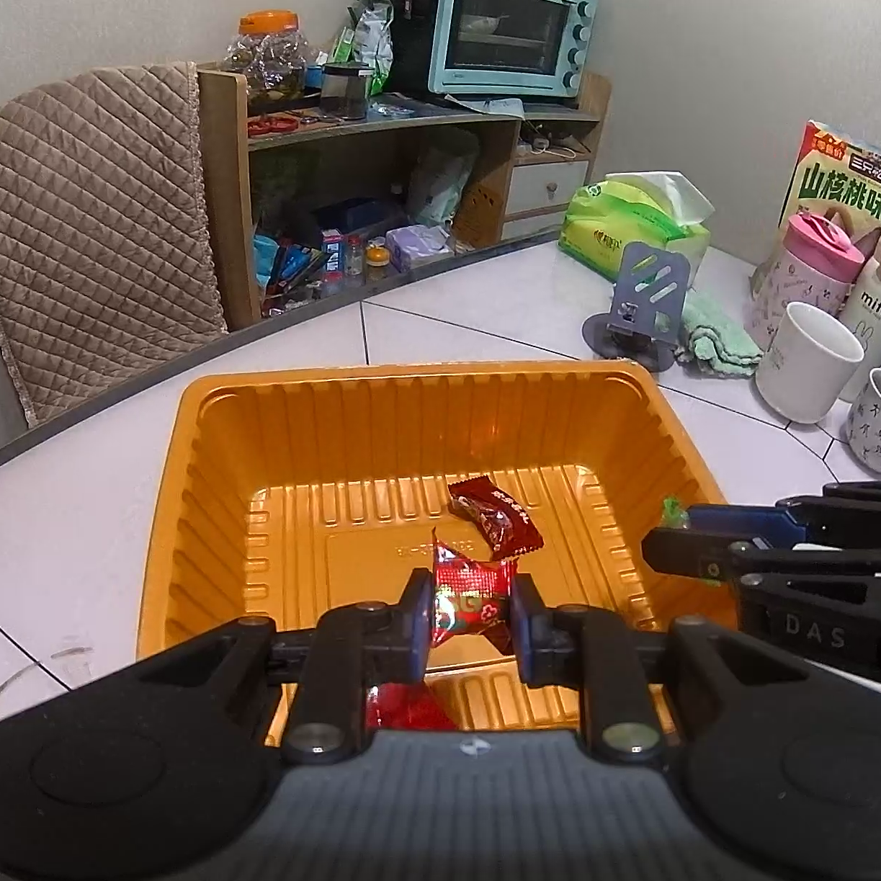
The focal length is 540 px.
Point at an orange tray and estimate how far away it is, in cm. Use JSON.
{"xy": [305, 486], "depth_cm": 30.8}
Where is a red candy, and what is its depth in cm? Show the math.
Location: (506, 525)
Opposite edges: (466, 479), (523, 553)
Size in pixels = sqrt((523 - 466)^2 + (553 - 479)^2) = 93 px
Real size ≈ 5.4 cm
Depth = focal length * real size / size in pixels = 540 * 5.4 / 93 = 31.4 cm
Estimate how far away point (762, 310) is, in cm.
49.3
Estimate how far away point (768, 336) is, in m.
0.481
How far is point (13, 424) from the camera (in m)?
0.934
